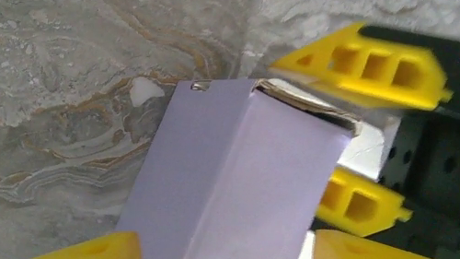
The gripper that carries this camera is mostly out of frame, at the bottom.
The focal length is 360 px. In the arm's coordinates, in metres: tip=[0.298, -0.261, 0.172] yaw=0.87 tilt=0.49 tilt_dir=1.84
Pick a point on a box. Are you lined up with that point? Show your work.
Box: pixel (246, 151)
Going straight down, the gripper lands at: (209, 229)
Gap right in the picture ≈ 0.011 m
Gap up in the picture ≈ 0.022 m
Picture right, in the arm's axes = (cos(yaw), sin(yaw)) = (cos(0.87), sin(0.87)) = (0.645, 0.764)
Picture up, in the arm's axes = (-sin(yaw), cos(yaw)) = (-0.764, 0.645)
Move = gap right × picture right + gap up × picture up = 0.011 × (0.645, 0.764) + 0.022 × (-0.764, 0.645) = (-0.010, 0.023) m
New position = tip + move = (0.298, -0.261) + (-0.010, 0.023) = (0.288, -0.238) m
Length of the move = √((-0.010)² + 0.023²) = 0.025 m
Lined up (within 0.02 m)? 0.025 ≥ 0.02, so no
